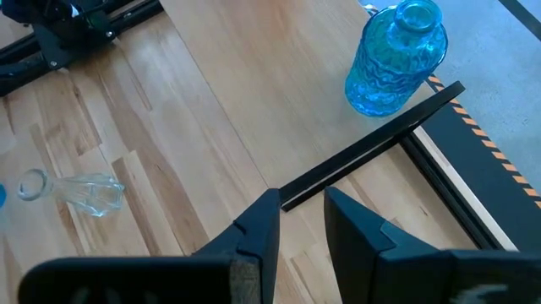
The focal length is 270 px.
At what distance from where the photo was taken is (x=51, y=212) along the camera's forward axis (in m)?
0.431

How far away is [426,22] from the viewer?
0.597 ft

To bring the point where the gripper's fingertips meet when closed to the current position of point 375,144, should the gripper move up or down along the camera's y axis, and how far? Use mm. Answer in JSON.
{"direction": "up", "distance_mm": 26}

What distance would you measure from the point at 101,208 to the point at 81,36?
0.968 ft

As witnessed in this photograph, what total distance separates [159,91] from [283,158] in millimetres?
305

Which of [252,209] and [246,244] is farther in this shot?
[252,209]

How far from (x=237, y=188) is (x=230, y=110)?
0.532ft

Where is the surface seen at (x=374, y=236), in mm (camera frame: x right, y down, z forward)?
(24, 20, 67)

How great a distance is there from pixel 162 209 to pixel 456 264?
43.7 centimetres

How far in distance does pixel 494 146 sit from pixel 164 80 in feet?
4.563

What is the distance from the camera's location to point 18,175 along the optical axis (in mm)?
450

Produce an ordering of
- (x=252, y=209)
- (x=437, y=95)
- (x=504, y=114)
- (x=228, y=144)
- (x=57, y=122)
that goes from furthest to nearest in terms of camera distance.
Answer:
1. (x=504, y=114)
2. (x=57, y=122)
3. (x=228, y=144)
4. (x=437, y=95)
5. (x=252, y=209)

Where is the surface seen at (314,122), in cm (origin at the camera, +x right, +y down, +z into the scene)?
(4.0, -3.1, 28.4)

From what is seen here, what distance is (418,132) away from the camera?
16.18 inches

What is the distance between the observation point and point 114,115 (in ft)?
1.528

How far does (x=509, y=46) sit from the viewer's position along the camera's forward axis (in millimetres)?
1325

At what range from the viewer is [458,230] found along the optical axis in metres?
0.383

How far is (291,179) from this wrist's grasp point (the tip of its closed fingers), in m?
0.162

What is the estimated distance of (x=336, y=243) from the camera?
8.8cm

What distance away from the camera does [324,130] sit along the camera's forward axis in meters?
0.281

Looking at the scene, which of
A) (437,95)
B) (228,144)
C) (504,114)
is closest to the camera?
(437,95)

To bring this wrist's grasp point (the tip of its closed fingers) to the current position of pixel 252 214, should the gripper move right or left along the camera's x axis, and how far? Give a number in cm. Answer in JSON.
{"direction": "left", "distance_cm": 1.7}

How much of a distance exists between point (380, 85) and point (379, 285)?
19.4cm

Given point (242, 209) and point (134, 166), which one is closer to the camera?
point (242, 209)

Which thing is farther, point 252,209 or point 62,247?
point 62,247

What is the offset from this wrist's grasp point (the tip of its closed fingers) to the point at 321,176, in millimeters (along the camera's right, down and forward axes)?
(29, 2, 128)

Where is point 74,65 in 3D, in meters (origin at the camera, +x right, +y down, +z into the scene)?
(-0.366, -0.159, 0.496)
